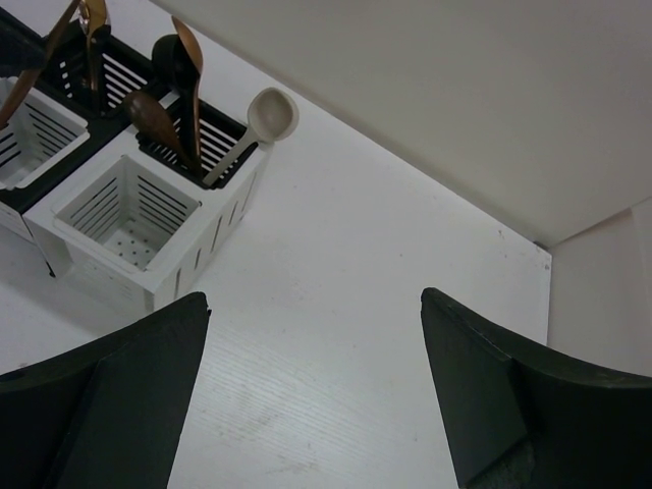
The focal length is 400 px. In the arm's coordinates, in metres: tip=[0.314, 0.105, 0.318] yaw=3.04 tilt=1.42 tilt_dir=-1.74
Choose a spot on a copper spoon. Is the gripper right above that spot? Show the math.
Copper spoon: pixel (28, 76)
Going straight down, the gripper lands at: (210, 413)
Gap right in the image ~ -0.166 m
Gap up in the image ~ 0.171 m
Image right, in the arm's axes = (cos(yaw), sin(yaw)) = (cos(3.04), sin(3.04)) = (-0.995, 0.101)
Image up, in the arm's axes = (-sin(yaw), cos(yaw)) = (-0.101, -0.995)
Move = gap right * image right + gap up * image up = -0.166 * (-0.995, 0.101) + 0.171 * (-0.101, -0.995) = (0.148, -0.187) m
Goal = tip + move = (0.314, 0.105) + (0.148, -0.187) = (0.462, -0.082) m
Length of the move = sqrt(0.148**2 + (-0.187)**2) = 0.238 m
Lined up (within 0.02 m)? 0.238 >= 0.02, so no
